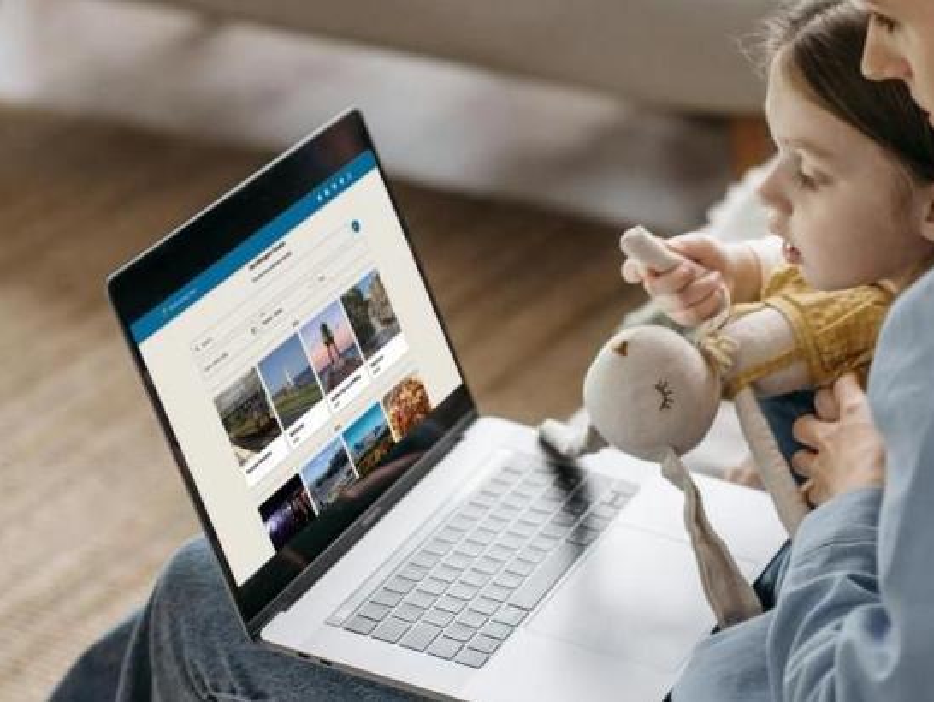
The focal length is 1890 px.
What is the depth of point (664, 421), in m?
1.251
